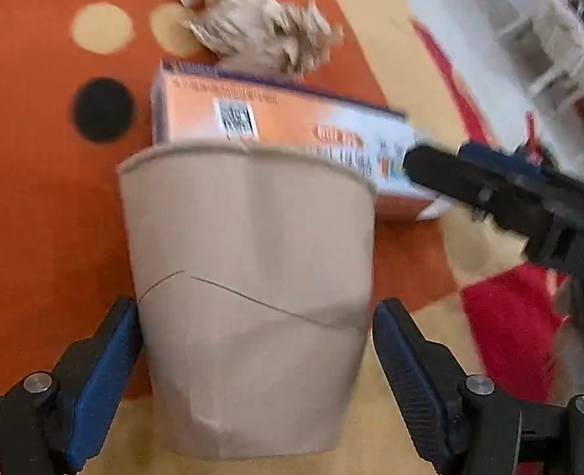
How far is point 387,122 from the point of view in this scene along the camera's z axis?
0.601ft

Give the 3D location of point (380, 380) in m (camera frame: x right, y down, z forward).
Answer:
(0.042, 0.067, 0.178)

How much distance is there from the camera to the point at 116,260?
141 millimetres

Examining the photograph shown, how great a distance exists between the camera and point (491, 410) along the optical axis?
0.231ft

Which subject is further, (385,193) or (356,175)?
(385,193)

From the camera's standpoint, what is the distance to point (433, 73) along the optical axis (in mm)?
304

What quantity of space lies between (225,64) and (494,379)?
236mm

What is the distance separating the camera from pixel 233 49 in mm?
177

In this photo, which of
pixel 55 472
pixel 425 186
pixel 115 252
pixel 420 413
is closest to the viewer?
pixel 55 472

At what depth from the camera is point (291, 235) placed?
0.330ft

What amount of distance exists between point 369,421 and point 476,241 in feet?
0.464

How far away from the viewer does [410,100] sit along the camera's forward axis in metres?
0.268

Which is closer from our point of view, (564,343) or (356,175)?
(356,175)

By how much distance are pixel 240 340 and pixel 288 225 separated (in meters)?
0.031

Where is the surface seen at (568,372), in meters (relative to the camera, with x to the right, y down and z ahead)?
(0.146, 0.073, 0.166)

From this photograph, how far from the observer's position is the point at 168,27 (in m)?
0.189

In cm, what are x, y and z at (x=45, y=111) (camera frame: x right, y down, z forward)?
(-10.6, -5.3, 14.4)

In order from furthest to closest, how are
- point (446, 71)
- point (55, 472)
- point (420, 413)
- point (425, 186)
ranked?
point (446, 71) → point (425, 186) → point (420, 413) → point (55, 472)

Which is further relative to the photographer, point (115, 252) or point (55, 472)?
point (115, 252)

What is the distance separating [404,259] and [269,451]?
13.8 centimetres

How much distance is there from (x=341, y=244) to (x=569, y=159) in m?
2.338

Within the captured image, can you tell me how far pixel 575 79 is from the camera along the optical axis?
1.616 m

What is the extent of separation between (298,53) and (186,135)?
7.6 cm
